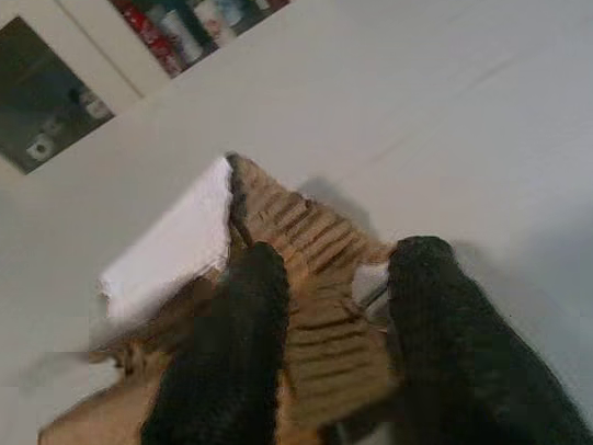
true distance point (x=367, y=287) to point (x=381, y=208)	0.040m
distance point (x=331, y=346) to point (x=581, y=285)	0.057m
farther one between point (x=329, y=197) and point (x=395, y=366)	point (x=329, y=197)
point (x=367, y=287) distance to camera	0.114m
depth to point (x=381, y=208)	0.147m
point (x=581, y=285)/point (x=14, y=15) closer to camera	point (x=581, y=285)
